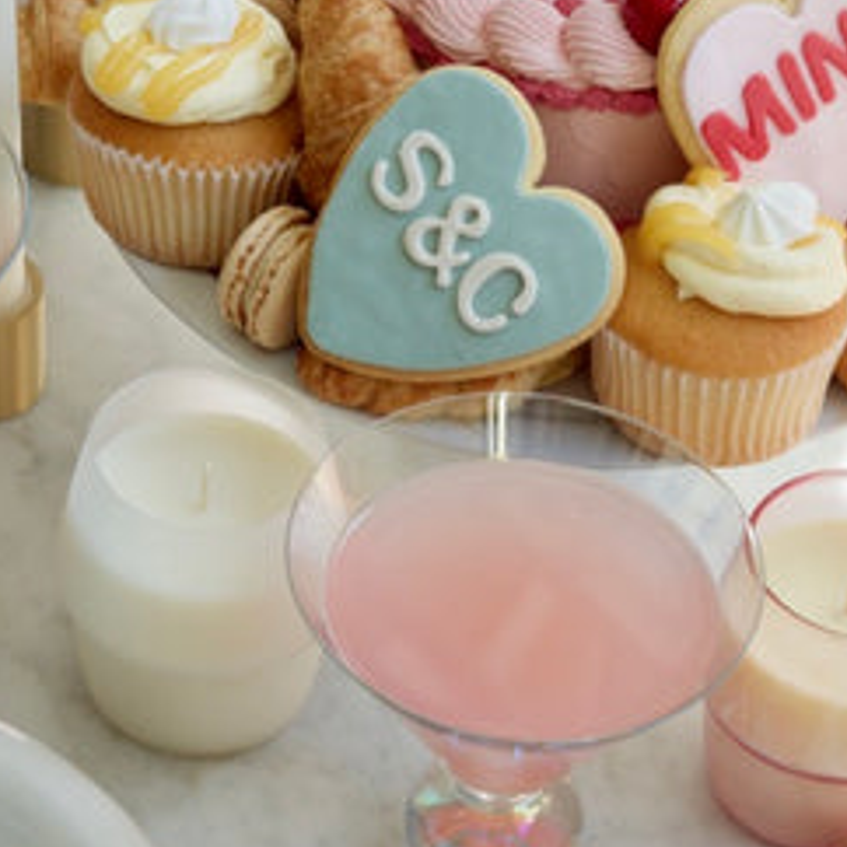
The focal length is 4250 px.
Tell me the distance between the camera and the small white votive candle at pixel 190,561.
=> 105.2 cm
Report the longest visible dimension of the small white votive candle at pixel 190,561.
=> 9.6 cm
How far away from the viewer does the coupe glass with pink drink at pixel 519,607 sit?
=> 102.1 cm
